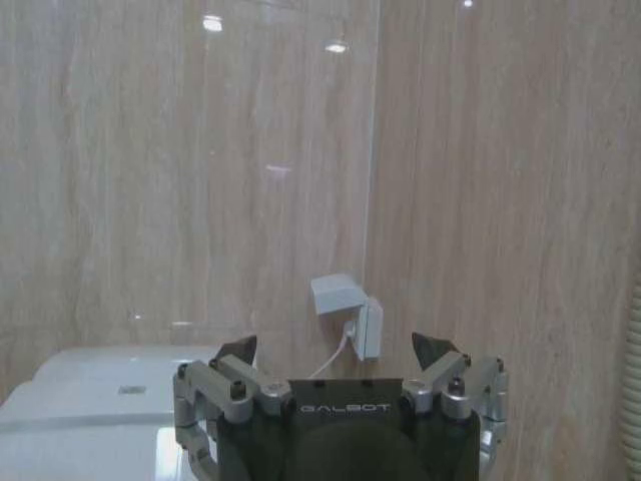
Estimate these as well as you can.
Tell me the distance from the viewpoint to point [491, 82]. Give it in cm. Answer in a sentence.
The camera sees point [491, 82] at a depth of 44.7 centimeters.

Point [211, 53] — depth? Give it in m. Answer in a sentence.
The camera sees point [211, 53] at a depth of 0.749 meters.

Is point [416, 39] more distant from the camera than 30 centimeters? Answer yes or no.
yes

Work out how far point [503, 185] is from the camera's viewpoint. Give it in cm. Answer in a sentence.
In camera coordinates, point [503, 185] has a depth of 41.3 centimeters.

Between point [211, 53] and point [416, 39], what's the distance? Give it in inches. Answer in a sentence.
The straight-line distance between point [211, 53] and point [416, 39] is 18.2 inches.

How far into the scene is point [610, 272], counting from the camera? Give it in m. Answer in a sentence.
Point [610, 272] is at a depth of 0.280 meters.

